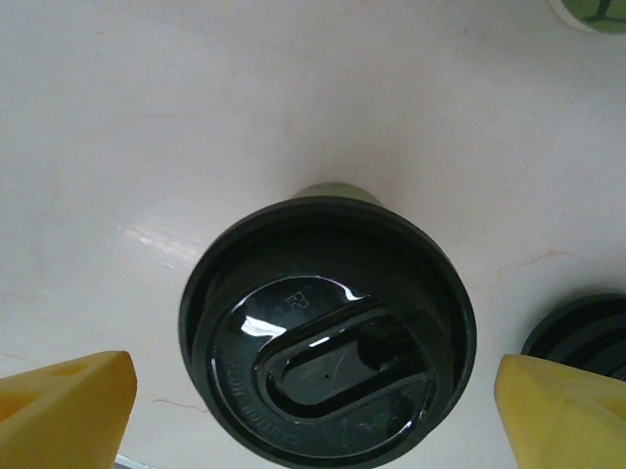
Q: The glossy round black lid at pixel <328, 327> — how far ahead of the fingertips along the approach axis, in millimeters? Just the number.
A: 7
